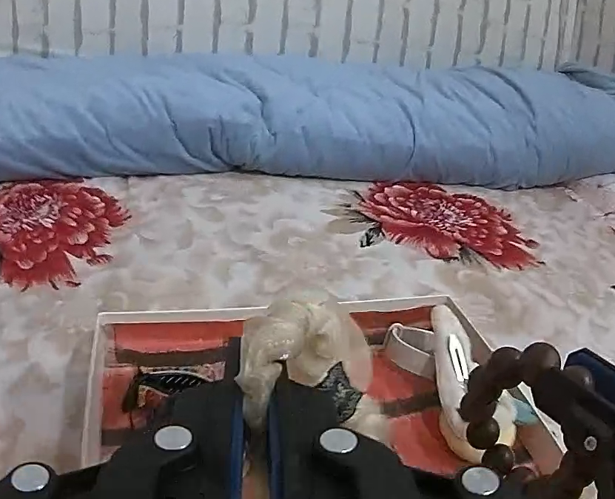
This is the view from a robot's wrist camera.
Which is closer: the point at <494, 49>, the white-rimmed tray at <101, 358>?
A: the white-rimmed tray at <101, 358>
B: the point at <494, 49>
A
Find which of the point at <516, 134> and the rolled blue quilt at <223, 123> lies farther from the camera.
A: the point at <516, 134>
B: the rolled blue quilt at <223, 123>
A
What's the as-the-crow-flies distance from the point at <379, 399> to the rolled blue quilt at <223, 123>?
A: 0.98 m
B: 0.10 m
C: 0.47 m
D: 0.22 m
C
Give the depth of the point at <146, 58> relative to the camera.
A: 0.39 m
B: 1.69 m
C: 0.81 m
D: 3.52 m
C
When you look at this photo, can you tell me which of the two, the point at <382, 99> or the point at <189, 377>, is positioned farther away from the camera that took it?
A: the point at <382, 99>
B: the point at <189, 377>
A
